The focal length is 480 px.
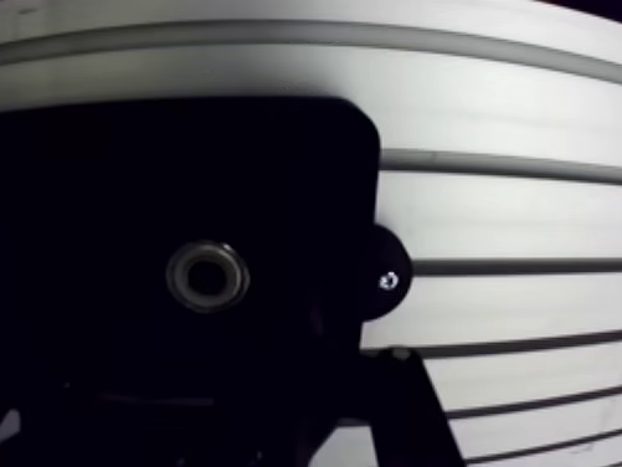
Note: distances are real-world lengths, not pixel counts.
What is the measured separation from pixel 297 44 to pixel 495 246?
0.415 feet

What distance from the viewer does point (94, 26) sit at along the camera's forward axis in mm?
158

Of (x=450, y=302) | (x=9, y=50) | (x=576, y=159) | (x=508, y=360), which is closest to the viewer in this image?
(x=9, y=50)

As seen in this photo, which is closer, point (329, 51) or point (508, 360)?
point (329, 51)

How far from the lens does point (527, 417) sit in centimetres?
26.8

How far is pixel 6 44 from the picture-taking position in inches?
6.22

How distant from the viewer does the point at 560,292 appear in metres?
0.226

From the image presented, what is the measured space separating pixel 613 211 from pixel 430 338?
0.385ft

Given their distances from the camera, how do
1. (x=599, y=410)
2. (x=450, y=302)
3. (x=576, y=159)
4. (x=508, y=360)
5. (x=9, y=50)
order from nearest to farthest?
(x=9, y=50), (x=576, y=159), (x=450, y=302), (x=508, y=360), (x=599, y=410)

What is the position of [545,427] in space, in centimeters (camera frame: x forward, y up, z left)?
(27.4, -12.9, -16.1)

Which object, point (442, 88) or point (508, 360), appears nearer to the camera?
point (442, 88)

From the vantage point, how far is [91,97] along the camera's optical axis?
0.557 feet

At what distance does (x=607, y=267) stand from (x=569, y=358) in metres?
0.061

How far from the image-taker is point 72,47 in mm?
164

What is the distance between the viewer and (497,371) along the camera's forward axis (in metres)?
0.246

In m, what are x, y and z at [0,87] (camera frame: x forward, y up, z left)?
(0.163, 0.063, 0.130)

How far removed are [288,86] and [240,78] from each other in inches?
0.73

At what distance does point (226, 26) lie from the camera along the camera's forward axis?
16.8 cm

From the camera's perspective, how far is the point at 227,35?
0.169m

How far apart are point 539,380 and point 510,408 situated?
1.05 inches

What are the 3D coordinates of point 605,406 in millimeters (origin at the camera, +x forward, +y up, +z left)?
(275, -120, -211)

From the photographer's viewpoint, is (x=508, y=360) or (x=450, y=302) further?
(x=508, y=360)
